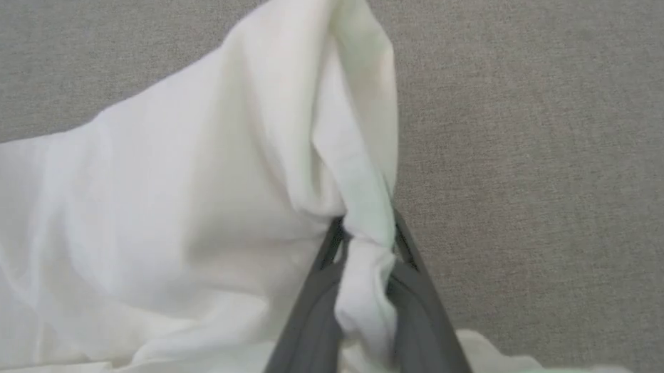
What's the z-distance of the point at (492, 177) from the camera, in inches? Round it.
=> The depth is 7 inches.
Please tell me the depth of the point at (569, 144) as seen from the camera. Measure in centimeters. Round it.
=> Its depth is about 18 centimeters.
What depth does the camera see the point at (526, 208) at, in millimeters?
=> The depth is 170 millimeters.
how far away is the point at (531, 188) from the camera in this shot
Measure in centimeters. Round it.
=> The depth is 17 centimeters.
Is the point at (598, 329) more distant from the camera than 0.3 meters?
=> No
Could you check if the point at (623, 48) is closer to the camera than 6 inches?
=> No
